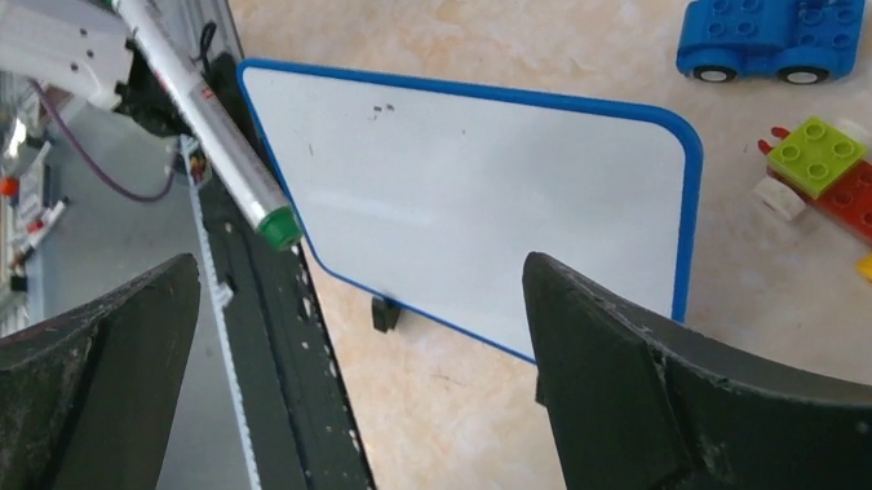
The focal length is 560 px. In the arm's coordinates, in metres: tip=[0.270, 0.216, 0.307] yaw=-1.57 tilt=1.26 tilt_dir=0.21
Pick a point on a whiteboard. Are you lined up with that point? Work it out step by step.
Whiteboard: pixel (447, 176)
Spot straight below the gripper: (601, 334)
Error right in the picture ≈ -0.045 m
Error up in the picture ≈ 0.081 m
Picture right, in the arm's axes = (cos(yaw), sin(yaw)) = (cos(-1.57), sin(-1.57)) = (0.001, -1.000)
Picture up, in the arm's axes = (-sin(yaw), cos(yaw)) = (1.000, 0.001)
Move = error right × picture right + error up × picture up = -0.045 × (0.001, -1.000) + 0.081 × (1.000, 0.001) = (0.081, 0.045) m
New position = tip + move = (0.270, 0.216) + (0.081, 0.045) = (0.351, 0.261) m
Distance to move = √(0.081² + 0.045²) = 0.093 m
Lined up (within 0.02 m)? 0.093 ≥ 0.02, so no
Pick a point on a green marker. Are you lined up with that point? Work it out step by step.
Green marker: pixel (242, 171)
Spot straight below the gripper: (601, 334)
Error right in the picture ≈ -0.022 m
Error up in the picture ≈ 0.023 m
Picture right, in the arm's axes = (cos(yaw), sin(yaw)) = (cos(-1.57), sin(-1.57)) = (0.001, -1.000)
Picture up, in the arm's axes = (-sin(yaw), cos(yaw)) = (1.000, 0.001)
Move = error right × picture right + error up × picture up = -0.022 × (0.001, -1.000) + 0.023 × (1.000, 0.001) = (0.023, 0.022) m
New position = tip + move = (0.270, 0.216) + (0.023, 0.022) = (0.293, 0.238) m
Distance to move = √(0.023² + 0.022²) = 0.032 m
Lined up (within 0.02 m)? 0.032 ≥ 0.02, so no
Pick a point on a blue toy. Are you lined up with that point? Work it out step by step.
Blue toy: pixel (786, 35)
Spot straight below the gripper: (601, 334)
Error right in the picture ≈ 0.138 m
Error up in the picture ≈ 0.169 m
Picture right, in the arm's axes = (cos(yaw), sin(yaw)) = (cos(-1.57), sin(-1.57)) = (0.001, -1.000)
Picture up, in the arm's axes = (-sin(yaw), cos(yaw)) = (1.000, 0.001)
Move = error right × picture right + error up × picture up = 0.138 × (0.001, -1.000) + 0.169 × (1.000, 0.001) = (0.169, -0.138) m
New position = tip + move = (0.270, 0.216) + (0.169, -0.138) = (0.439, 0.078) m
Distance to move = √(0.169² + (-0.138)²) = 0.218 m
Lined up (within 0.02 m)? 0.218 ≥ 0.02, so no
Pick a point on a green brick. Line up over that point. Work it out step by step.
Green brick: pixel (817, 154)
Spot straight below the gripper: (601, 334)
Error right in the picture ≈ 0.135 m
Error up in the picture ≈ 0.086 m
Picture right, in the arm's axes = (cos(yaw), sin(yaw)) = (cos(-1.57), sin(-1.57)) = (0.001, -1.000)
Picture up, in the arm's axes = (-sin(yaw), cos(yaw)) = (1.000, 0.001)
Move = error right × picture right + error up × picture up = 0.135 × (0.001, -1.000) + 0.086 × (1.000, 0.001) = (0.086, -0.135) m
New position = tip + move = (0.270, 0.216) + (0.086, -0.135) = (0.356, 0.081) m
Distance to move = √(0.086² + (-0.135)²) = 0.160 m
Lined up before moving (within 0.02 m)? 0.160 ≥ 0.02, so no
